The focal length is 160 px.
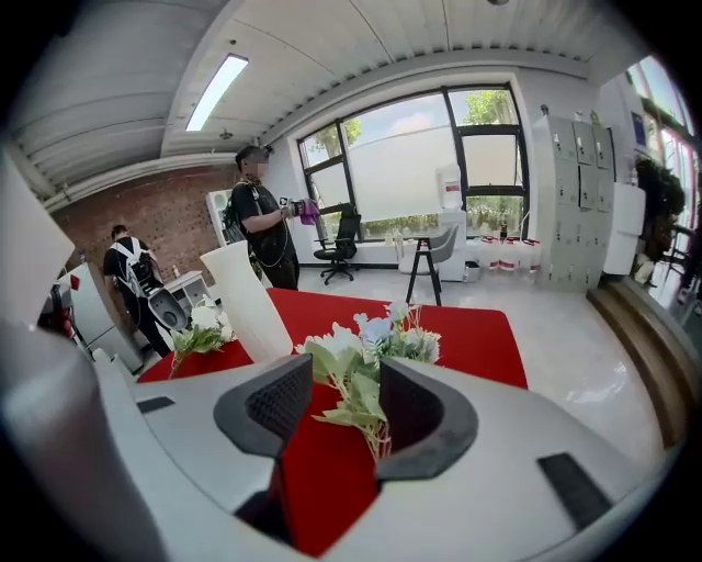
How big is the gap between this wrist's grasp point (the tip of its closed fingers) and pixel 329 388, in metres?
0.187

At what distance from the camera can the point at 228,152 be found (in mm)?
2563

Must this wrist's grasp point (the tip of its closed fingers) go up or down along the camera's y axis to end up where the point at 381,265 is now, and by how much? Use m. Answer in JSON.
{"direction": "up", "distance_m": 0.249}

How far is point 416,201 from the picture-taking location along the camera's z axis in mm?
2346

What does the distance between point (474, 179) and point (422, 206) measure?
855 mm

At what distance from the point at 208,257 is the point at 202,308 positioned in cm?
26.7

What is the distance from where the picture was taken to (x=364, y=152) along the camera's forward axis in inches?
92.03

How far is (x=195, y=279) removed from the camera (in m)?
1.991

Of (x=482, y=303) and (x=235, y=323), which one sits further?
(x=482, y=303)

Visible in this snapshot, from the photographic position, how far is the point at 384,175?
2.380 m

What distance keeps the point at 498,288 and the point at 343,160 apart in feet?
9.682

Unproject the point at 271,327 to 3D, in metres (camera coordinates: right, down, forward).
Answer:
(-0.131, 0.089, 0.270)

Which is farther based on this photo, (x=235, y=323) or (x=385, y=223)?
(x=385, y=223)

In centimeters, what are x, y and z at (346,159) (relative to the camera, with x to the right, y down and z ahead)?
(-0.6, -198.5, 247.9)

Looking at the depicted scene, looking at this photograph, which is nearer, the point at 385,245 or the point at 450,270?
the point at 450,270

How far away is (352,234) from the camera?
2.599m

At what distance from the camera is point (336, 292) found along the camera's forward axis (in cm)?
229.0

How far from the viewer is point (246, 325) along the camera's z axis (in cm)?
24.5

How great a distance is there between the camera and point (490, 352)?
0.225 meters

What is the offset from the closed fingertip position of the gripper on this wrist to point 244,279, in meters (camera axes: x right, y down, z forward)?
(-0.154, -0.049, 0.132)

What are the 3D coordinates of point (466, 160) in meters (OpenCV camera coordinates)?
(1.638, -1.581, 1.696)

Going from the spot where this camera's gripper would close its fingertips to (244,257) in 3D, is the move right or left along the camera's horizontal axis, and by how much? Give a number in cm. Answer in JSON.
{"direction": "left", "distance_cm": 15.6}

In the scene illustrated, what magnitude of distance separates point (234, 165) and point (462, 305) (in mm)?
4568

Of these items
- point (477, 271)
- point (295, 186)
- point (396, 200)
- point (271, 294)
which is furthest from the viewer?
point (295, 186)

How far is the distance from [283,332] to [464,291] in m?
1.998

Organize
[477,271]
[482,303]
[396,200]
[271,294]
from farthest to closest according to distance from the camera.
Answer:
[396,200] > [477,271] > [482,303] > [271,294]

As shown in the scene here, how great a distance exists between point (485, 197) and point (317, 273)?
303.3cm
